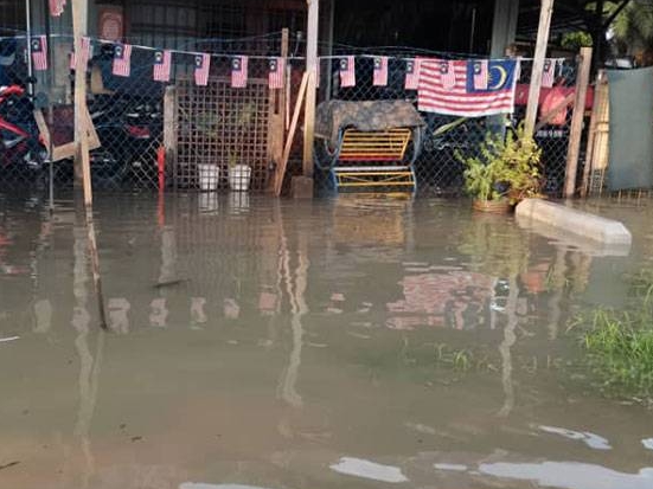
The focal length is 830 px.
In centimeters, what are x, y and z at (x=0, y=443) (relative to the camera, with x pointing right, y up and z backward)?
(-141, -86, -358)

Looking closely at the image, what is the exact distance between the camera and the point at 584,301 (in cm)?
624

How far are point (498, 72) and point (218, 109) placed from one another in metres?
3.58

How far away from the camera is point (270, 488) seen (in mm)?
3351

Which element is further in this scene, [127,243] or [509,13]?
[509,13]

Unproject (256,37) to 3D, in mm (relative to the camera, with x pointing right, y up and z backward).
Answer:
(-1042, 3087, -12316)

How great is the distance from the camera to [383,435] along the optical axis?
3.86 metres

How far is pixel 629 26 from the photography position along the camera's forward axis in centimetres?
2879

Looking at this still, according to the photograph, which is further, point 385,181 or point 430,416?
point 385,181

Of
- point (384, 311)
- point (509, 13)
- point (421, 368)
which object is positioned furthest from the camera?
point (509, 13)

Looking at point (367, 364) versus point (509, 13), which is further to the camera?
point (509, 13)

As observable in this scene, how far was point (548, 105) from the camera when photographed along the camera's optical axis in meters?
11.9

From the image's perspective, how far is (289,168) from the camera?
34.4 feet

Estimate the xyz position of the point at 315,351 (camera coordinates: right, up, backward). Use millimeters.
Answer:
(-64, -631, -4934)

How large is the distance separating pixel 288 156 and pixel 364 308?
4812mm

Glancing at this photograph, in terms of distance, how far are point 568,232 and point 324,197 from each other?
3.09 m

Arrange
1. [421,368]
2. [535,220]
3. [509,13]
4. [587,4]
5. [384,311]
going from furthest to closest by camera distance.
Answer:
1. [587,4]
2. [509,13]
3. [535,220]
4. [384,311]
5. [421,368]

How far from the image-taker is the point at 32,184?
10.4 meters

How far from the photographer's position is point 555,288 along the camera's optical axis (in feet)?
21.6

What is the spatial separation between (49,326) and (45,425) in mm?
1432

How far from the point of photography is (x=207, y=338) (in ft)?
16.6

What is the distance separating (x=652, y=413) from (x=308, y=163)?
21.5 feet

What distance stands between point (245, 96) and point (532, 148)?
355 cm
